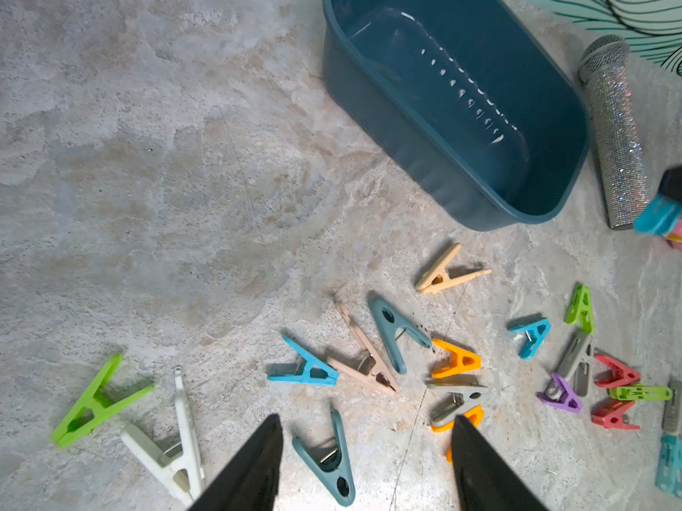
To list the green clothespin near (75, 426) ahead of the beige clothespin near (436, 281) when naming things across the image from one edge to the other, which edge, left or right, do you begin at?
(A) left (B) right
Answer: (A)
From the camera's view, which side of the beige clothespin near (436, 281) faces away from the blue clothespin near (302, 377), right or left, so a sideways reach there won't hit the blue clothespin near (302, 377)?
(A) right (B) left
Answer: (A)
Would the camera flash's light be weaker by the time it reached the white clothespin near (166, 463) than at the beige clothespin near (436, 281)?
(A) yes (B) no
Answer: (B)
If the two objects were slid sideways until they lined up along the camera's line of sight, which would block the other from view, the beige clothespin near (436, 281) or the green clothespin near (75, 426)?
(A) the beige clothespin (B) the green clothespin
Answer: (B)
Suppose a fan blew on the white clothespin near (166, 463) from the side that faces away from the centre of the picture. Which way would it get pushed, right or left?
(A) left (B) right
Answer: (B)
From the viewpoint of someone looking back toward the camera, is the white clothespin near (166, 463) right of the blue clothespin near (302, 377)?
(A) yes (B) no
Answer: (A)
